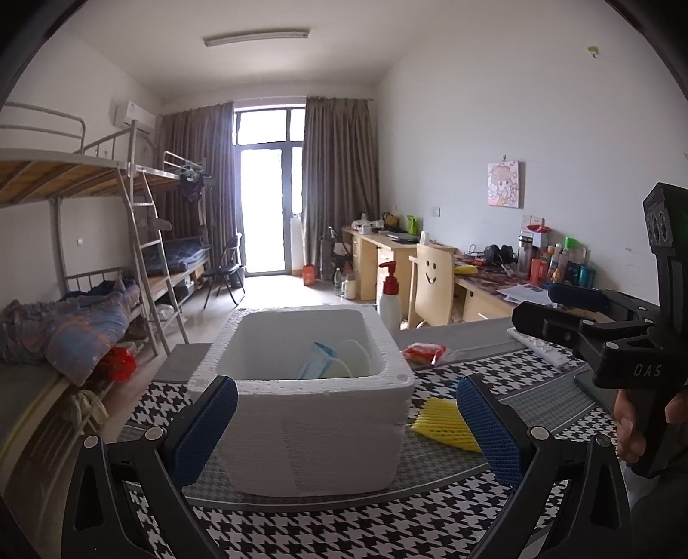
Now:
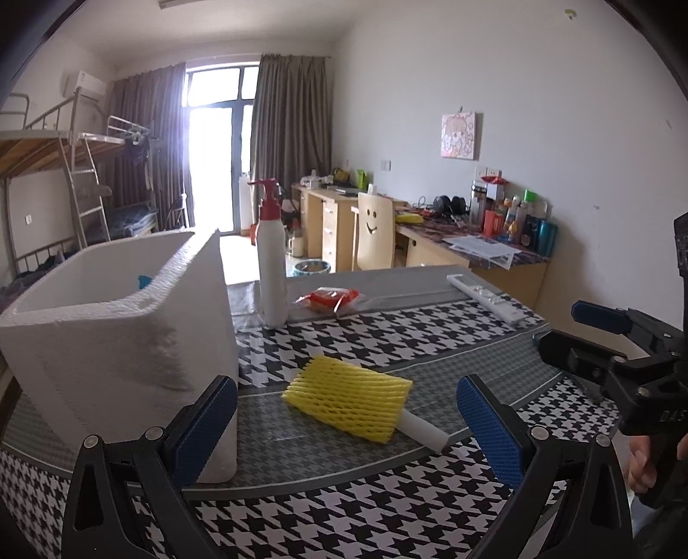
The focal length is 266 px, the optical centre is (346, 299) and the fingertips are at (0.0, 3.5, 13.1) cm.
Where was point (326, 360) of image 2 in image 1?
[436, 401]
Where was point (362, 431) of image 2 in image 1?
[470, 446]
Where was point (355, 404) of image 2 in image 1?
[463, 429]
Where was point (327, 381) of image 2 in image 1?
[441, 415]
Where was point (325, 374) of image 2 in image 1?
[440, 410]
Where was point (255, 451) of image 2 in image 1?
[400, 466]
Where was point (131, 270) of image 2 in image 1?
[305, 337]
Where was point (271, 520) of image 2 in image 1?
[419, 509]
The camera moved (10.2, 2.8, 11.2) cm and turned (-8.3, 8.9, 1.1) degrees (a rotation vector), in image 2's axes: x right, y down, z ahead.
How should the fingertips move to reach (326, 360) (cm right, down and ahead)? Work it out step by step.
Same point in image 1: (436, 401)
Lens distortion: too large to triangulate
Depth ≈ 27.7 cm
Right of the camera = (x - centre x) · depth / focal length = (326 - 346) · 27.7 / 266 = -2.1 cm
Down from the camera = (y - centre y) · depth / focal length = (360 - 299) · 27.7 / 266 = 6.4 cm
Offset = (right, down, depth) - fingertips = (-2.1, 6.4, 27.7) - (0.0, 3.5, 13.1) = (-2.1, 2.9, 14.6) cm
If I closed now, would that point be between the fingertips? no
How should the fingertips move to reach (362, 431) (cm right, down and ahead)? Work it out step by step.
Same point in image 1: (470, 446)
Lens distortion: too large to triangulate
Depth ≈ 20.9 cm
Right of the camera ≈ 1.4 cm
Down from the camera ≈ 11.3 cm
Offset = (right, down, depth) - fingertips = (1.4, 11.3, 20.9) - (0.0, 3.5, 13.1) = (1.4, 7.8, 7.8) cm
If I closed now, would that point be between the fingertips? no
